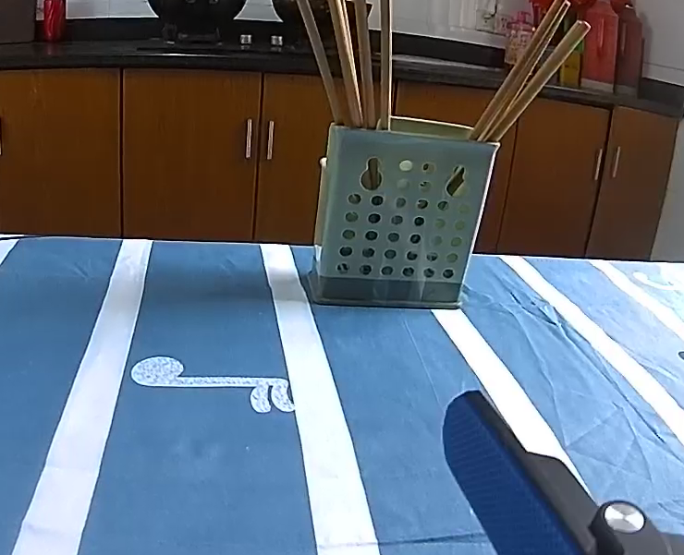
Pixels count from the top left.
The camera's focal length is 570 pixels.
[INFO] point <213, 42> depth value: 1.56 metres.
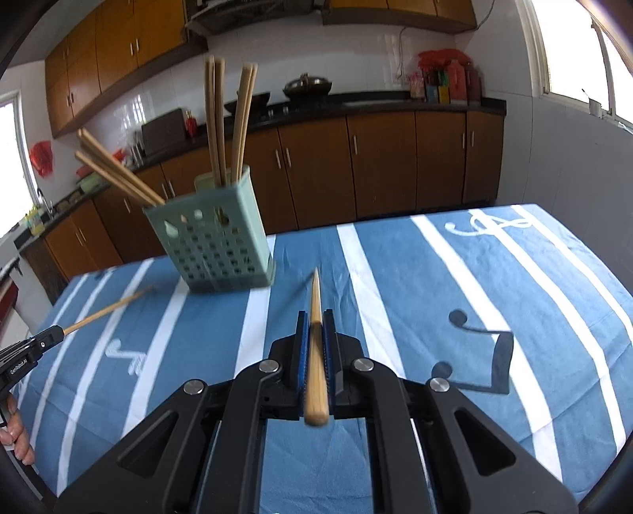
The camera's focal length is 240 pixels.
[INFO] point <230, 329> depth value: 0.26 metres.
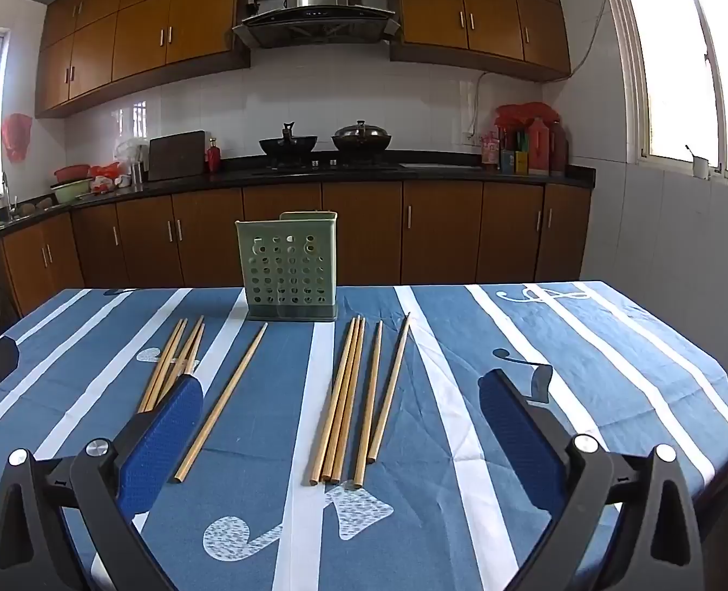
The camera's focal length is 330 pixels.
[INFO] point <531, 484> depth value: 0.07 metres.
